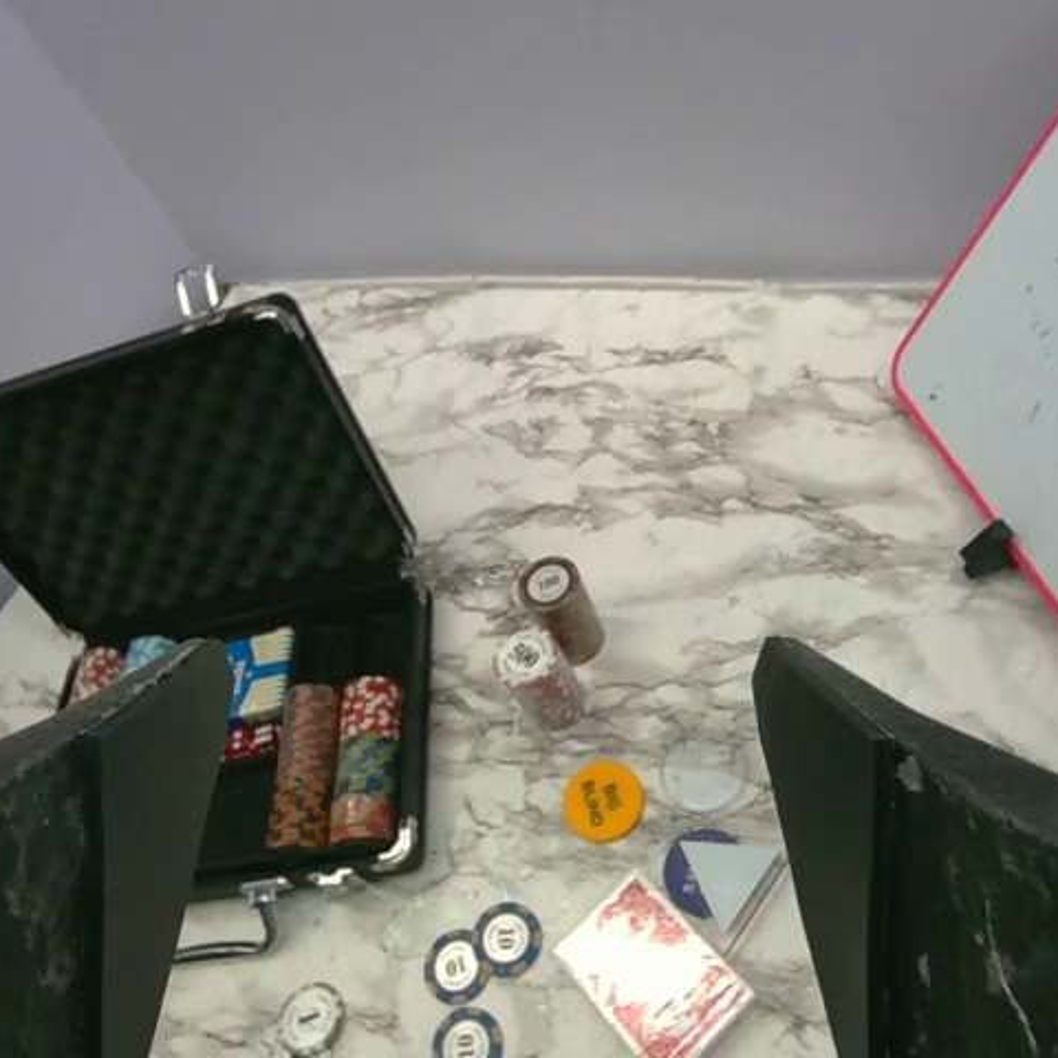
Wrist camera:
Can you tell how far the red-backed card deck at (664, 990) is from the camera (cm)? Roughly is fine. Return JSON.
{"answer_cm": 50}

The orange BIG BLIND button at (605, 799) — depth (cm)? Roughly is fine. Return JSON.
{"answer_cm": 57}

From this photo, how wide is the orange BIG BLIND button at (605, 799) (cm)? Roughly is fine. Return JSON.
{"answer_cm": 5}

